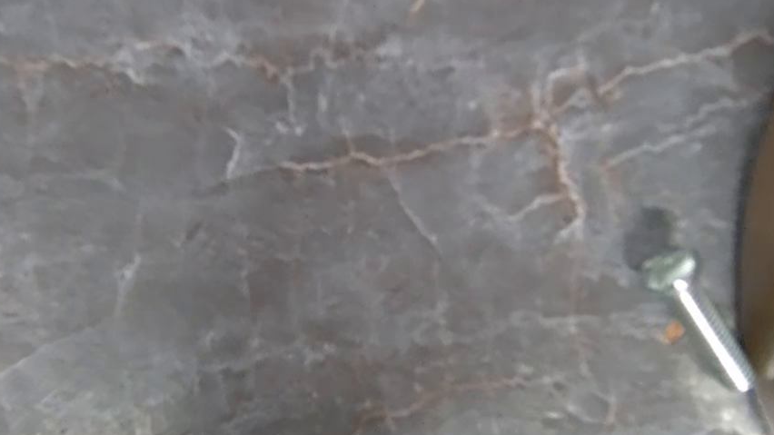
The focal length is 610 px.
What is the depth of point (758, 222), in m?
0.082
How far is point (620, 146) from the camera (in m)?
0.083
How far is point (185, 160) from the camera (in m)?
0.084
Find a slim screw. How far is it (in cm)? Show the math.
Location: (671, 270)
Edge pixels: (662, 254), (726, 382)
Apparent size = √((726 − 662)² + (382 − 254)²) = 143 px
Physical size ≈ 2.1 cm
Depth = focal length × physical size ÷ apparent size = 610 × 2.1 ÷ 143 = 9.0 cm
